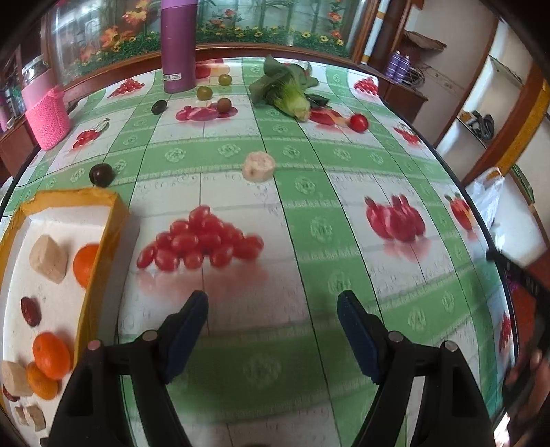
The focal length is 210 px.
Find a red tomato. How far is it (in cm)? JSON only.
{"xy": [359, 122], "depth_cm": 26.7}
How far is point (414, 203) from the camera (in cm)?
21.7
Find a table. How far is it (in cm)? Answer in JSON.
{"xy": [309, 192], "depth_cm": 19.2}
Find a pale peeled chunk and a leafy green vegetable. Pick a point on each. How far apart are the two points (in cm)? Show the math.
Pale peeled chunk: pixel (258, 166), depth ≈ 17.8 cm
Leafy green vegetable: pixel (285, 89), depth ≈ 24.4 cm
Offset in the image plane ≈ 14.9 cm
Depth offset = 24.4 − 17.8 = 6.6 cm
Distance = √(offset in the image plane² + depth offset²) = √(14.9² + 6.6²) = 16.3 cm
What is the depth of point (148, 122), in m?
0.23
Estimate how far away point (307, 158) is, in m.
0.22
